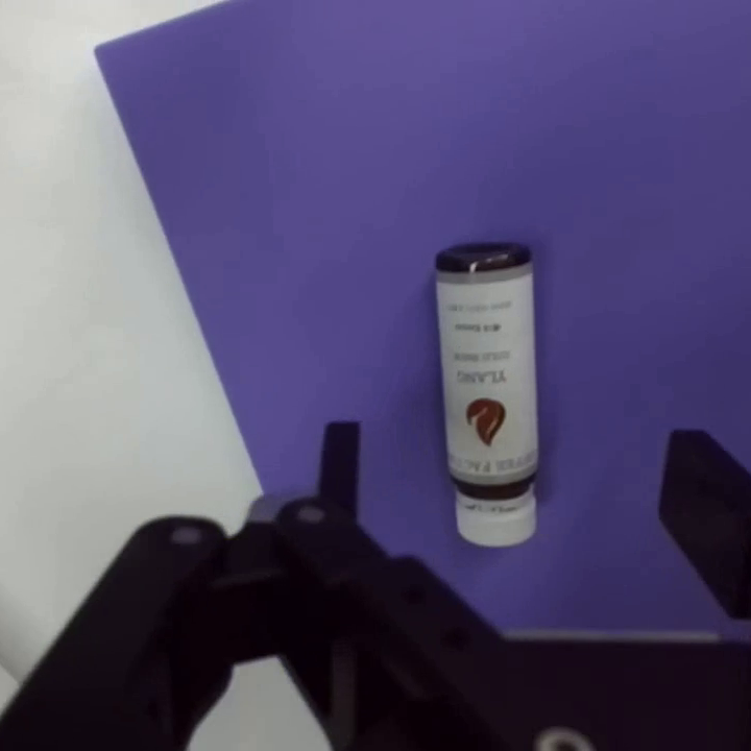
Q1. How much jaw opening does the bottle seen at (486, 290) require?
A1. about 24 millimetres

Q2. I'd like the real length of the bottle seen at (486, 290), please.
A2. about 85 millimetres

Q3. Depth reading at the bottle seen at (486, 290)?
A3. about 190 millimetres

